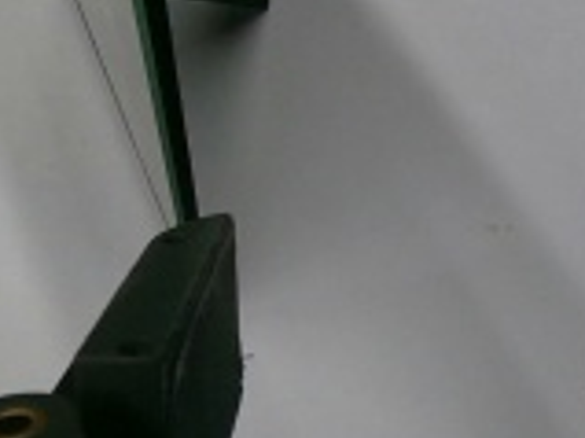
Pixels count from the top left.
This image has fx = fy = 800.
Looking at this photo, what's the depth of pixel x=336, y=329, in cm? 23.1 centimeters, roughly.
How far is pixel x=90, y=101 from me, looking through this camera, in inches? The camera is 11.1 inches from pixel x=90, y=101.
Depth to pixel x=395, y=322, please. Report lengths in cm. Maybe 22.9 centimeters.
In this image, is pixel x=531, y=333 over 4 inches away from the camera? yes
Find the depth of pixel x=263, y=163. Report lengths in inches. 10.2 inches from the camera.
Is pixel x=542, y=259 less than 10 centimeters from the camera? no
